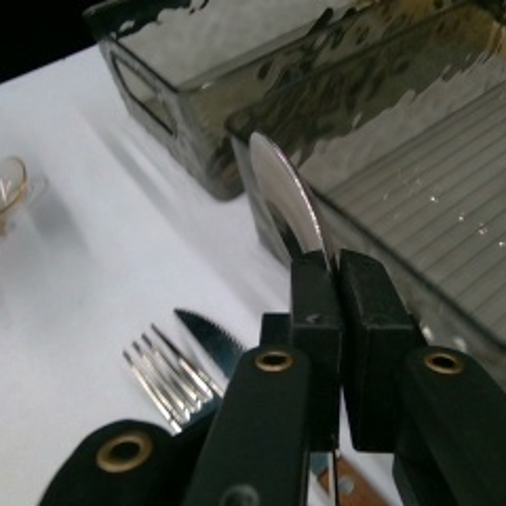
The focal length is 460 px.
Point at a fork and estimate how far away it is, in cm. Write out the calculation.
Location: (186, 395)
Edges: (148, 395), (190, 362)
Size in pixels = √((190 − 148)² + (395 − 362)²) = 53 px
True size ≈ 2.3 cm
Distance from the camera = focal length × true size / size in pixels = 460 × 2.3 / 53 = 20.0 cm
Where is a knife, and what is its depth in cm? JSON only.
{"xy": [220, 342], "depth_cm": 21.6}
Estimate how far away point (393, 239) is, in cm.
24.3
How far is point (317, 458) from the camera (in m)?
0.174
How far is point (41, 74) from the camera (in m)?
0.430
